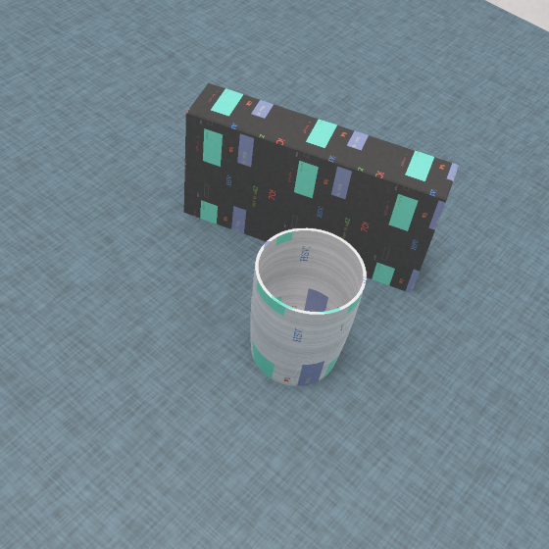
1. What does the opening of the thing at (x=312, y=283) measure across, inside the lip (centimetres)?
5.2 cm.
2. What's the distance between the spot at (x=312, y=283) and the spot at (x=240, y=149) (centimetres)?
8.5 cm.
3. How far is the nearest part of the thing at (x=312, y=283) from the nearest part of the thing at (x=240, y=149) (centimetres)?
4.0 cm.
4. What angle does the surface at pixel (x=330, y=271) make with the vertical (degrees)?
1 degree.
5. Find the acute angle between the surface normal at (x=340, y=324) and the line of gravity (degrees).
89 degrees.
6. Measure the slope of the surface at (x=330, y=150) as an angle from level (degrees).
0 degrees.
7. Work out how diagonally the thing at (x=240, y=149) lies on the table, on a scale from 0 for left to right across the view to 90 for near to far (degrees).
21 degrees.
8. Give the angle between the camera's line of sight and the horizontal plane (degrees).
50 degrees.
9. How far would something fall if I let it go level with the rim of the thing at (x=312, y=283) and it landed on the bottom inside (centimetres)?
6.5 cm.
